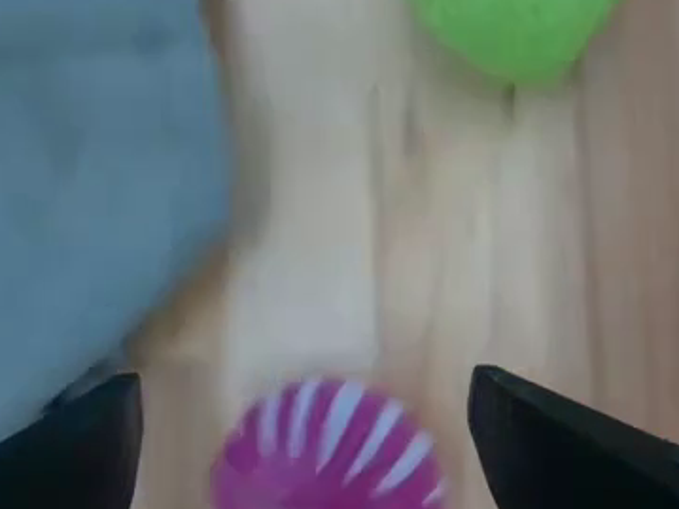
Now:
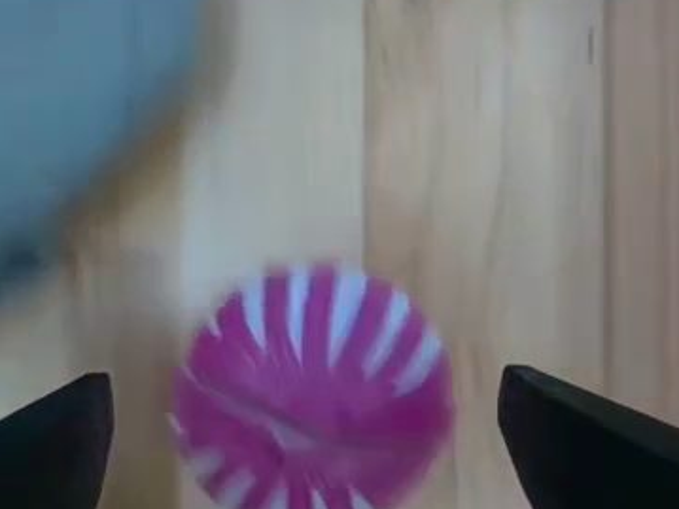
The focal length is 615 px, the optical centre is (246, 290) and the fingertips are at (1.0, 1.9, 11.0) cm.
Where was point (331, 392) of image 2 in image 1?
[328, 486]
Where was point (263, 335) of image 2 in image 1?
[276, 436]
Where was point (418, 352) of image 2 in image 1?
[405, 454]
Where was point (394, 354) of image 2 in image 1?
[380, 458]
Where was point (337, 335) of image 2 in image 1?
[334, 438]
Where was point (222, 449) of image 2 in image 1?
out of view
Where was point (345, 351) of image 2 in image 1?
[338, 450]
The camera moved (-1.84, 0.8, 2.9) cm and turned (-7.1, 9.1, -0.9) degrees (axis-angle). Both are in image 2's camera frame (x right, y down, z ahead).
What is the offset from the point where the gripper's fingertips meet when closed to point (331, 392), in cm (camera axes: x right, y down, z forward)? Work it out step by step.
Same point in image 1: (328, 486)
Lens distortion: small
With the camera's turn undone = (328, 486) rotated by (7.1, -9.1, 0.9) degrees = (226, 404)
Shift in x = 226 - 331 = -105 px
Pixels from centre = 226 - 246 = -20 px
Depth = (focal length · move right - pixels from centre · move ahead) / shift = (615 · (-1.84) - (-20) · 2.9) / (-105) = (-1131.6 - (-58)) / (-105) = -1073.6 / (-105) = 10.2 cm
Right of the camera = (x - centre x) · depth / focal length = (331 - 246) · 10.2 / 615 = 1.4 cm
Down from the camera = (y - centre y) · depth / focal length = (392 - 290) · 10.2 / 615 = 1.7 cm
Offset = (right, down, depth) - fingertips = (1.4, 1.7, 10.2) - (1.0, 1.9, 11.0) = (0.4, -0.2, -0.8) cm
Between the fingers? yes
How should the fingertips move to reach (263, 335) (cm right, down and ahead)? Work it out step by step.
Same point in image 1: (276, 436)
Lens distortion: small
With the camera's turn undone = (276, 436) rotated by (7.1, -9.1, 0.9) degrees = (177, 357)
Shift in x = 177 - 263 = -86 px
Pixels from centre = 177 - 246 = -69 px
Depth = (focal length · move right - pixels from centre · move ahead) / shift = (615 · (-1.84) - (-69) · 2.9) / (-86) = (-1131.6 - (-200.1)) / (-86) = -931.5 / (-86) = 10.8 cm
Right of the camera = (x - centre x) · depth / focal length = (263 - 246) · 10.8 / 615 = 0.3 cm
Down from the camera = (y - centre y) · depth / focal length = (335 - 290) · 10.8 / 615 = 0.8 cm
Offset = (right, down, depth) - fingertips = (0.3, 0.8, 10.8) - (1.0, 1.9, 11.0) = (-0.7, -1.1, -0.2) cm
Between the fingers? maybe
